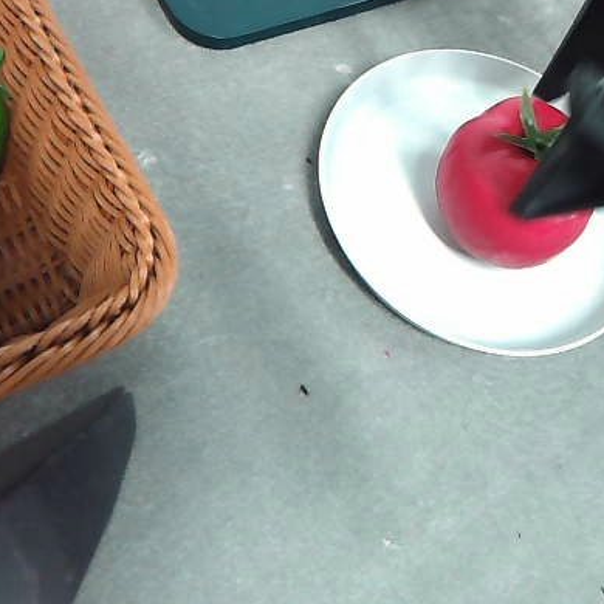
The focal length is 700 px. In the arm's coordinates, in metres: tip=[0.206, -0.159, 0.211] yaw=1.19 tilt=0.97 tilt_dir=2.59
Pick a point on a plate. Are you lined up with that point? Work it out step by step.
Plate: at (386, 236)
Spot straight below the gripper: (285, 574)
Error right in the picture ≈ 0.036 m
Error up in the picture ≈ 0.155 m
Picture right, in the arm's axes = (cos(yaw), sin(yaw)) = (cos(1.19), sin(1.19)) = (0.372, 0.928)
Picture up, in the arm's axes = (-sin(yaw), cos(yaw)) = (-0.928, 0.372)
Move = error right × picture right + error up × picture up = 0.036 × (0.372, 0.928) + 0.155 × (-0.928, 0.372) = (-0.130, 0.091) m
New position = tip + move = (0.206, -0.159) + (-0.130, 0.091) = (0.076, -0.068) m
Distance to move = √((-0.130)² + 0.091²) = 0.159 m
Lined up (within 0.02 m)? 0.159 ≥ 0.02, so no
